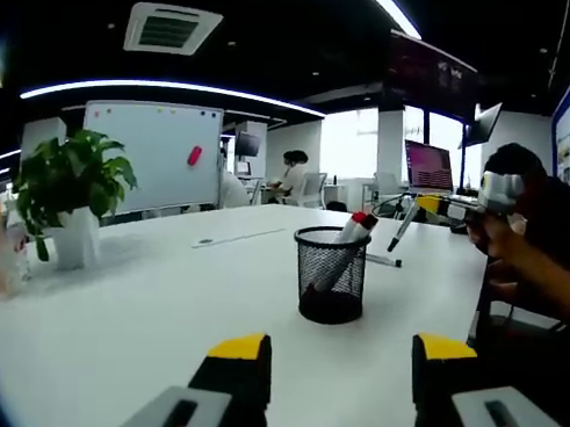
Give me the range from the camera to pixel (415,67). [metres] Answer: around 0.847 m
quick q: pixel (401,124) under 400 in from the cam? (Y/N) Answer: Y
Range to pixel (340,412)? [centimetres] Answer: around 13.5 cm
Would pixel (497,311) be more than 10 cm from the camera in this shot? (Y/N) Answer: Y
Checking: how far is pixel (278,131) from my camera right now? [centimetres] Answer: around 675.5 cm
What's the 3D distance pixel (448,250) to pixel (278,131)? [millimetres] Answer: around 6729 mm
